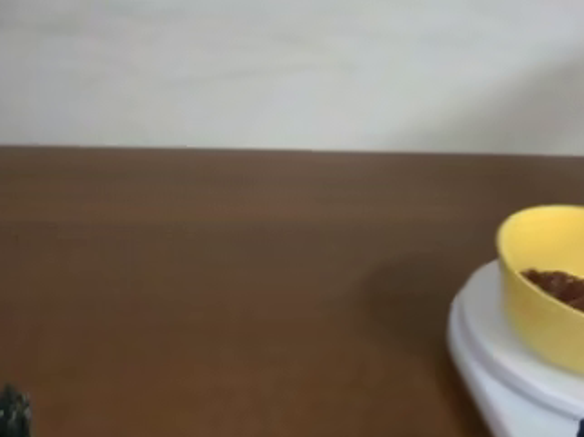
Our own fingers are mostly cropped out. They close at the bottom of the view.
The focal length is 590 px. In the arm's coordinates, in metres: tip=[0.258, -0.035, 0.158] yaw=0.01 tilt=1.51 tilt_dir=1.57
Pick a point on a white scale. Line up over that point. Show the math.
White scale: at (535, 398)
Where the gripper would land: below the image
Error right in the image ~ 0.130 m
Error up in the image ~ 0.159 m
Image right, in the arm's axes = (cos(yaw), sin(yaw)) = (cos(0.01), sin(0.01)) = (1.000, 0.010)
Image up, in the arm's axes = (-sin(yaw), cos(yaw)) = (-0.010, 1.000)
Move = error right * image right + error up * image up = 0.130 * (1.000, 0.010) + 0.159 * (-0.010, 1.000) = (0.128, 0.160) m
New position = tip + move = (0.258, -0.035) + (0.128, 0.160) = (0.386, 0.125) m
Distance to move = sqrt(0.128**2 + 0.160**2) = 0.205 m
Lined up to begin with (within 0.02 m)? 0.205 >= 0.02, so no
